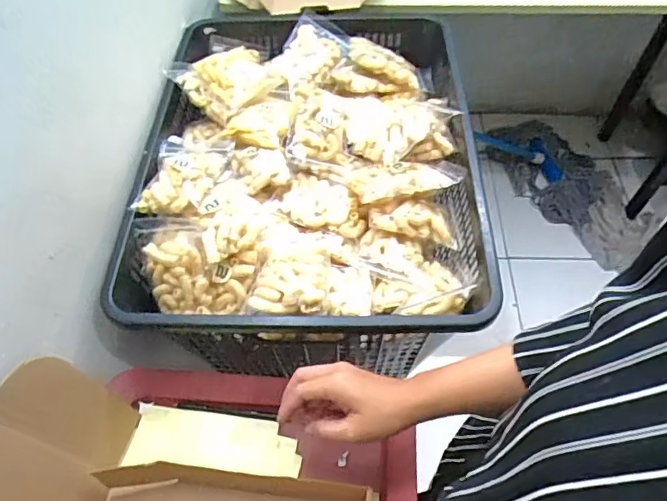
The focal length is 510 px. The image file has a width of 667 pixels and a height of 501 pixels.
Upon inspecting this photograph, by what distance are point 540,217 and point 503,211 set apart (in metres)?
0.117

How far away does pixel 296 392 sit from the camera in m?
0.460

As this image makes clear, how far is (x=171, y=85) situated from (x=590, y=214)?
54.39 inches

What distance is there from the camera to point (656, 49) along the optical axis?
1.552 meters

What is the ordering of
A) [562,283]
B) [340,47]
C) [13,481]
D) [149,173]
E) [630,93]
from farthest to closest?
[630,93] → [562,283] → [340,47] → [149,173] → [13,481]

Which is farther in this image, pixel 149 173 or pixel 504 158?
pixel 504 158

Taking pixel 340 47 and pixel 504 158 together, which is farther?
pixel 504 158

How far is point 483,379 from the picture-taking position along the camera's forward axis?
417mm

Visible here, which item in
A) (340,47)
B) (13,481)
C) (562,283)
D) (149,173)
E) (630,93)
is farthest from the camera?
(630,93)

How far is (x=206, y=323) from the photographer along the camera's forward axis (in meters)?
0.519

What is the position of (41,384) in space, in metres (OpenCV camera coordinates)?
(-0.261, 0.119, 0.450)

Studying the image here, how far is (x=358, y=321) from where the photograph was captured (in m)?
0.513

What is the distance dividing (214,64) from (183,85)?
54mm

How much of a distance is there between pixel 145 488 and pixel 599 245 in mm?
1464

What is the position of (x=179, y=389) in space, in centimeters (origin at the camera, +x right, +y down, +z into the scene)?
(-18.7, 16.8, 61.2)

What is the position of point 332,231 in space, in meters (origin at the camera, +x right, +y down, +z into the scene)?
(-0.001, -0.024, 0.653)

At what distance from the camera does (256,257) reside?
586 millimetres

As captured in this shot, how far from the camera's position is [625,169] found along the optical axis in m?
1.751

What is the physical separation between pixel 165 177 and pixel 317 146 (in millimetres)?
207

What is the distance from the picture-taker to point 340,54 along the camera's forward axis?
825mm

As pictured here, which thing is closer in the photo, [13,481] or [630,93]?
[13,481]

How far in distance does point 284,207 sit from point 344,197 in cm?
8.2

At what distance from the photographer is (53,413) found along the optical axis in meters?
0.467
